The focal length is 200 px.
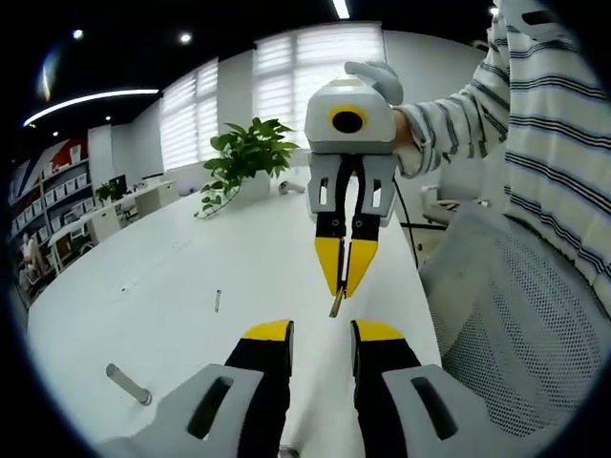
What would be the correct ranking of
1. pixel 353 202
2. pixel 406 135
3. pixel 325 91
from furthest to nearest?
pixel 353 202, pixel 406 135, pixel 325 91

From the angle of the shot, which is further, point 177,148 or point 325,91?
point 177,148

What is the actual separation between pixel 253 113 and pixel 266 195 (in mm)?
2064

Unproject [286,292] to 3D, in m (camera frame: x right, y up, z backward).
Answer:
(-0.051, -0.095, -0.308)

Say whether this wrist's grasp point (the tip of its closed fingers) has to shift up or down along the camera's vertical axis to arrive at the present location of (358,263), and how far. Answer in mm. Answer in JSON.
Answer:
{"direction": "up", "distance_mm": 35}

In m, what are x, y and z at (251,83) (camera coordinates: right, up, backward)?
(-0.904, 2.000, -2.048)

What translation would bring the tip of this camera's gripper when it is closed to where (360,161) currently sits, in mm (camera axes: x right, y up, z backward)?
(35, 124, -60)

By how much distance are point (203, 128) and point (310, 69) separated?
184.1cm

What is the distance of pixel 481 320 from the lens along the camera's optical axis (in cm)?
19.2

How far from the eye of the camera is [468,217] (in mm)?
253

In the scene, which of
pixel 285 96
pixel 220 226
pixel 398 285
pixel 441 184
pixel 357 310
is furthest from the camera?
pixel 285 96

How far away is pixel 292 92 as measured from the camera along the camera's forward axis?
203.4cm

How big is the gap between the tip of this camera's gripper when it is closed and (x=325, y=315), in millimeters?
158

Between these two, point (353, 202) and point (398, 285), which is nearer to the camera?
point (398, 285)

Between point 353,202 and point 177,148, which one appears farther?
point 177,148

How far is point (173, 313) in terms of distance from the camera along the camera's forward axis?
24.6 centimetres

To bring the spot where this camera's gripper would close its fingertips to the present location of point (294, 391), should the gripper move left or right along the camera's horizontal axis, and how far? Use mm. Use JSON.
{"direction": "left", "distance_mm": 29}

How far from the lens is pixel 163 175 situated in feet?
9.574

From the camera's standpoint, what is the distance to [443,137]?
21.5 centimetres

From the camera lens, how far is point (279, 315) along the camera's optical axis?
263mm

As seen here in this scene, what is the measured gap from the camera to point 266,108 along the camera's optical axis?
2177mm

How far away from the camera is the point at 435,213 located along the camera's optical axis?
140.6cm

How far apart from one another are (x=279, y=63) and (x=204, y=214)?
2.422m

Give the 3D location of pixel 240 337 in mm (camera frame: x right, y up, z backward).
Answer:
(-103, -136, -223)

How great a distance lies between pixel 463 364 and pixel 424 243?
6.532 feet

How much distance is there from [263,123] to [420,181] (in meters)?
1.903

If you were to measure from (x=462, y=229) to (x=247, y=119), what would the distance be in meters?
2.787
